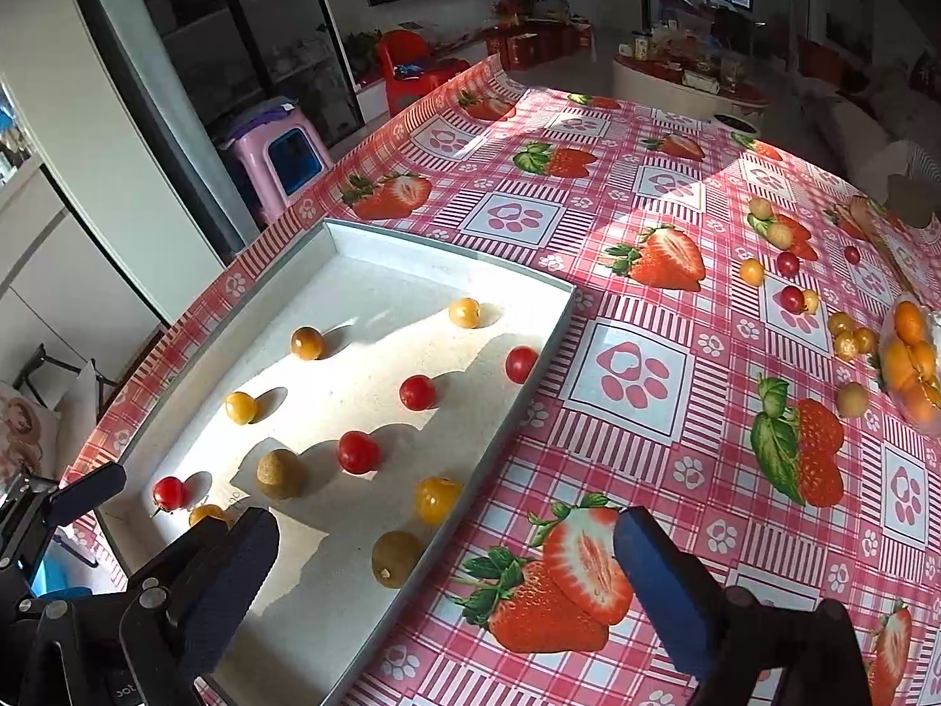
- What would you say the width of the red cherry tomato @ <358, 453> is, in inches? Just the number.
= 0.9
